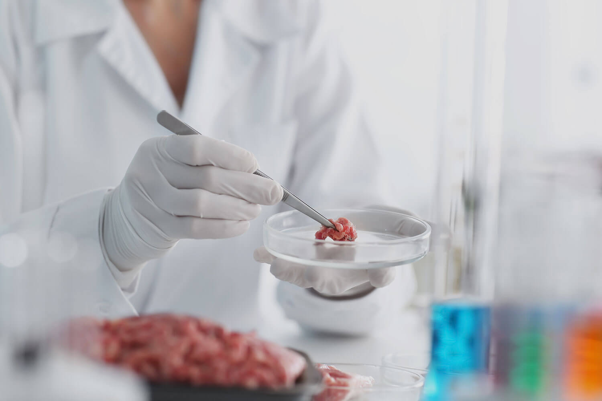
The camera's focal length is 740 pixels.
What is the longest measurement of the glass petri dish at 355,254 (inches)? Answer: I'd say 3.7 inches.
At what distance from the camera does the glass petri dish at 355,254 appear (inches)? Answer: 15.7 inches.
